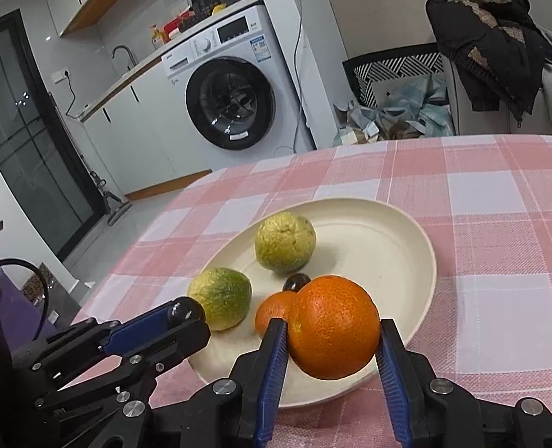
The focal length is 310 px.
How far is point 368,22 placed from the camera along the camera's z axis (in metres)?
1.616

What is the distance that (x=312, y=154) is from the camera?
48.9cm

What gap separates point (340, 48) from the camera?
1.705 metres

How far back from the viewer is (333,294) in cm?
11.3

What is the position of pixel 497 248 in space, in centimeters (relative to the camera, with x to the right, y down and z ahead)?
(17.9, 1.7, 20.3)

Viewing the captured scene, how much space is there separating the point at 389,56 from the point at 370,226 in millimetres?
1705

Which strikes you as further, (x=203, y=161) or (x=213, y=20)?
(x=203, y=161)

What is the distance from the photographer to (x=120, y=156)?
242.3 cm

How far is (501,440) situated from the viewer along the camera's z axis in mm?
49

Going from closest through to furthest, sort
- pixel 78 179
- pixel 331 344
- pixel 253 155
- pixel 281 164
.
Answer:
pixel 331 344
pixel 281 164
pixel 253 155
pixel 78 179

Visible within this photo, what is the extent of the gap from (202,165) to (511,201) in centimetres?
204.2

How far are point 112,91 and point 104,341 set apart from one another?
2459 millimetres

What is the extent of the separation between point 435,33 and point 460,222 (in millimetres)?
890

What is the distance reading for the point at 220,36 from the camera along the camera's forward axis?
4.648 feet

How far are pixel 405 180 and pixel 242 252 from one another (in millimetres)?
200

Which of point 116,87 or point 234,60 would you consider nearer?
point 234,60

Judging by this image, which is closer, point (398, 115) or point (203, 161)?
point (398, 115)

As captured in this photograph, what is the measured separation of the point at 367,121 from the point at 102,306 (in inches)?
54.33

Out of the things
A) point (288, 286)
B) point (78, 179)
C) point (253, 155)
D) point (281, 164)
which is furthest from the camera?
point (78, 179)

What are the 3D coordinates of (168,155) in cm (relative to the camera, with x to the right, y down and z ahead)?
(-82.4, -52.1, 219.2)

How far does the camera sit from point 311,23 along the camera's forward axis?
138.0 cm

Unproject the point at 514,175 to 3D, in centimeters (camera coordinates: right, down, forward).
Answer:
(25.6, -6.1, 25.9)

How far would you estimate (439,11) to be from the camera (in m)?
0.716
